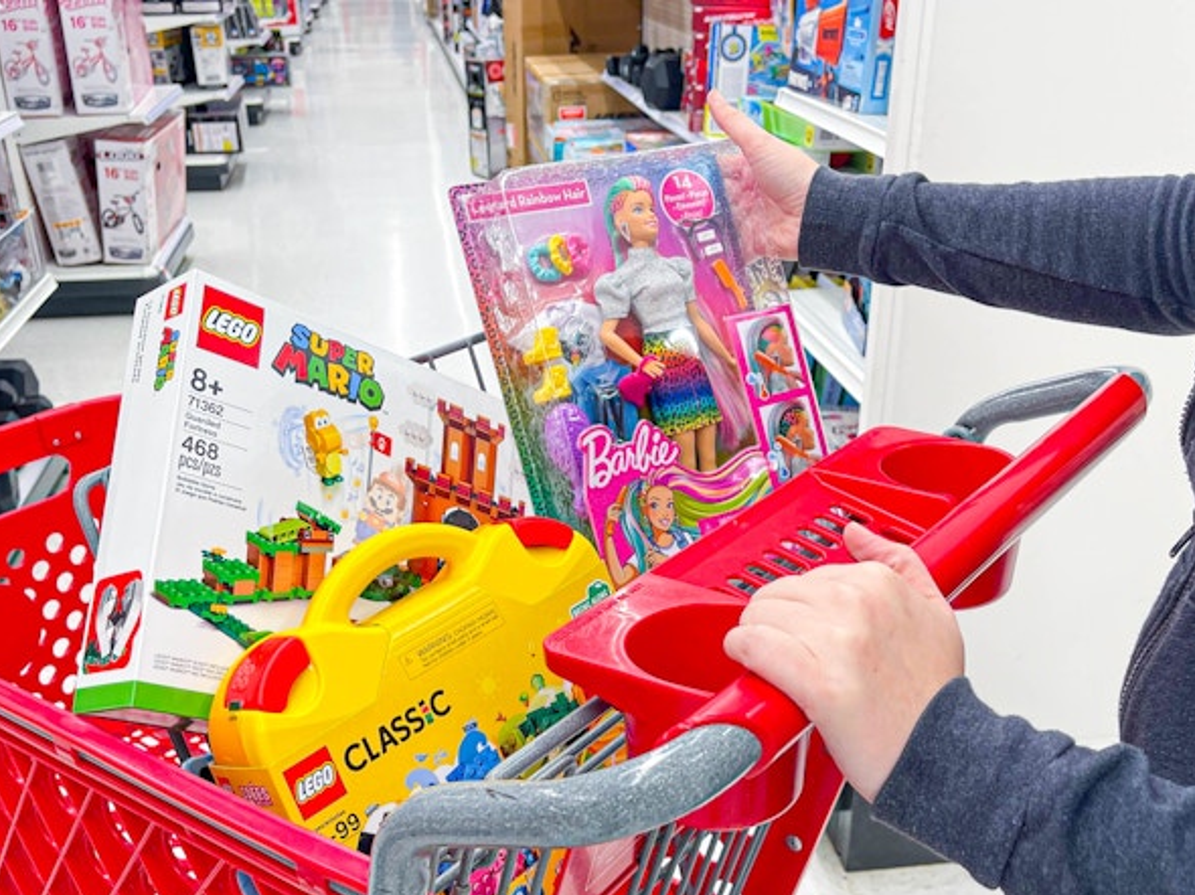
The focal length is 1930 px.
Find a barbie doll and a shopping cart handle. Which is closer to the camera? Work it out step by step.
Barbie doll: at (659, 327), depth ≈ 134.8 cm
Shopping cart handle: at (950, 574), depth ≈ 103.2 cm
Compare the depths: 103.2 < 134.8
Answer: shopping cart handle
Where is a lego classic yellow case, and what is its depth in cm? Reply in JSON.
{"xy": [410, 689], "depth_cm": 117.3}
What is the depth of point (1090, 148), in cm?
182.6
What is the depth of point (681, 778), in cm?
88.2
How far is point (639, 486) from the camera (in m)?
1.36
